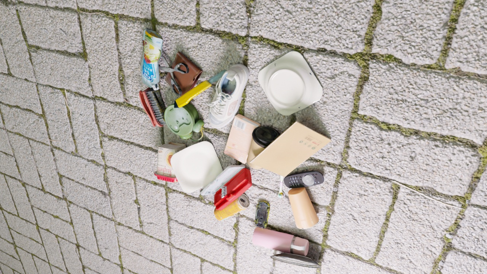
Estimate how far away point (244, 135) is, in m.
1.14
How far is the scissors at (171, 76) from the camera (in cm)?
114.0
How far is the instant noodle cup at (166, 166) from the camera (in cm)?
129.2
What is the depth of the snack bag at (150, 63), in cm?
116.1
